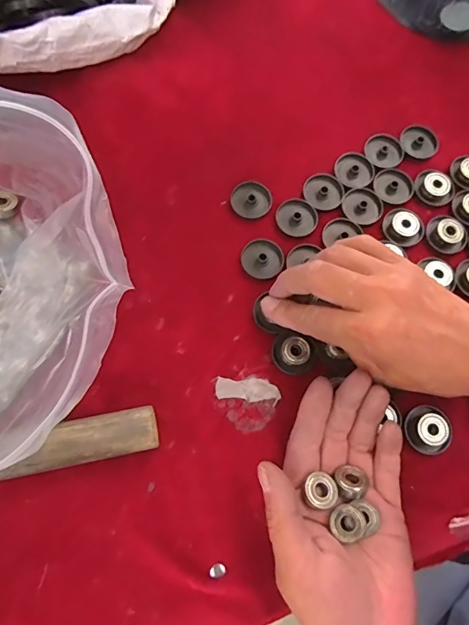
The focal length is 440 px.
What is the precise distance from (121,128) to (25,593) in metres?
0.355

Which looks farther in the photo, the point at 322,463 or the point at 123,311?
the point at 123,311

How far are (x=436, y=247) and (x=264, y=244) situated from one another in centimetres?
14.0

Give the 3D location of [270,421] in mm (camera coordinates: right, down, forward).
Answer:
(27, 80, 319)

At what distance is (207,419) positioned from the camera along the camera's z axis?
12.42 inches

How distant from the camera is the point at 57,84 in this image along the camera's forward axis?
14.64 inches

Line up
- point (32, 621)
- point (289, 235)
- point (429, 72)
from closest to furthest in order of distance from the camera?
1. point (32, 621)
2. point (289, 235)
3. point (429, 72)

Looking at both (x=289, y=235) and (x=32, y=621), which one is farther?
(x=289, y=235)

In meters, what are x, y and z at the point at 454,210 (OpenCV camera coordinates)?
(0.186, -0.086, 0.369)

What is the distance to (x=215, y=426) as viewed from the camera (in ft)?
1.030

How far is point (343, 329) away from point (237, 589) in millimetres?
181

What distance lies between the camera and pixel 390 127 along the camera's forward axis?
389 mm

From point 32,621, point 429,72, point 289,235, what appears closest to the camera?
point 32,621

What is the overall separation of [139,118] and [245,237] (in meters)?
0.149

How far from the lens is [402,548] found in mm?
269

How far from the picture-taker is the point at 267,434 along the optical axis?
1.036 ft

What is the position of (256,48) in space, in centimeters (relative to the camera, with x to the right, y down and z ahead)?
(2.0, -24.7, 41.0)

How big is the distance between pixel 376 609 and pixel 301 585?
0.051 metres

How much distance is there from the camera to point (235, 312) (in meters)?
0.338

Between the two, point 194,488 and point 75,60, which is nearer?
point 194,488

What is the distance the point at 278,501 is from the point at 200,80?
35.8cm

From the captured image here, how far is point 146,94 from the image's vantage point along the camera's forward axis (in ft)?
1.292

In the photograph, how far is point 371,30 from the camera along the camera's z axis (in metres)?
0.417
